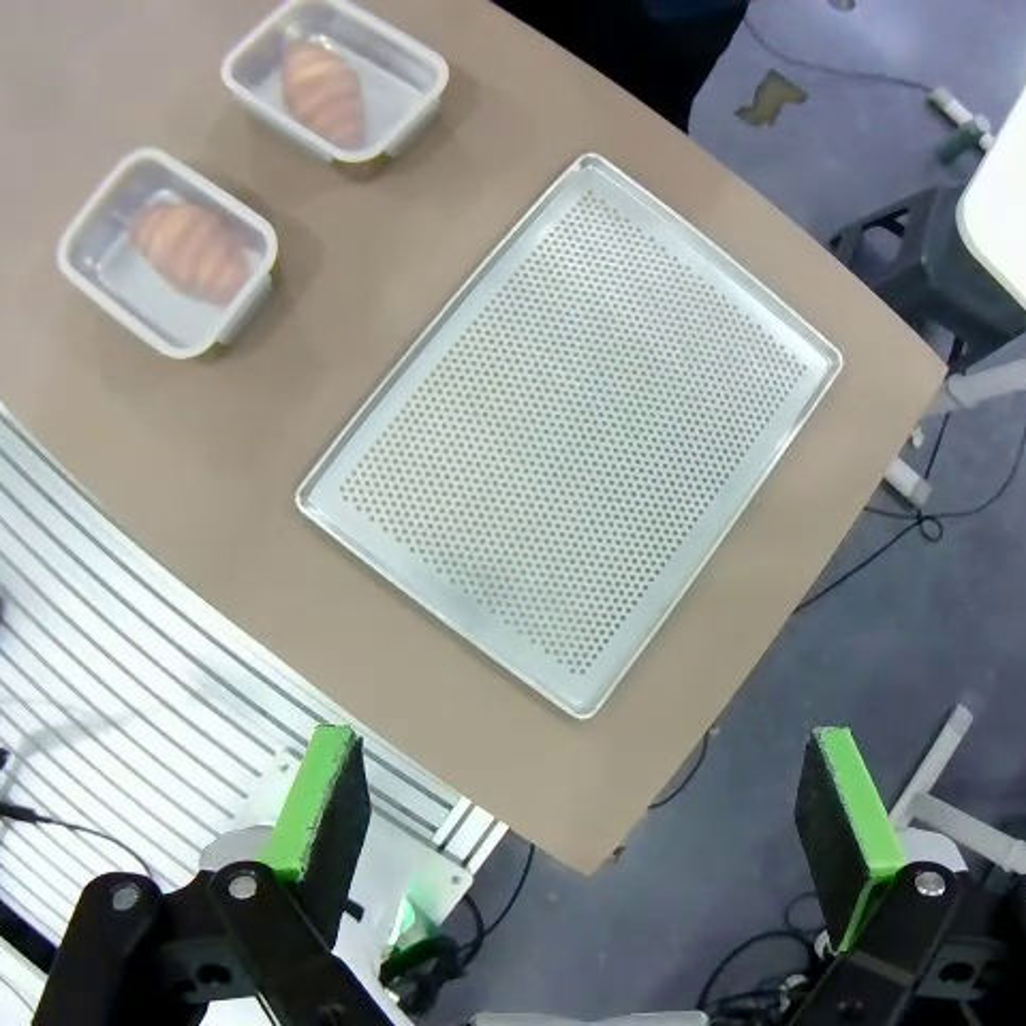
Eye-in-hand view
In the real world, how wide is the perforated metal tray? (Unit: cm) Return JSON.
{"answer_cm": 31}
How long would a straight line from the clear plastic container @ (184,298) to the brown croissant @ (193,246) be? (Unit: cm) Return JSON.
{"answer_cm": 6}
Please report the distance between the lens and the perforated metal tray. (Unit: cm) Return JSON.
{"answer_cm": 64}
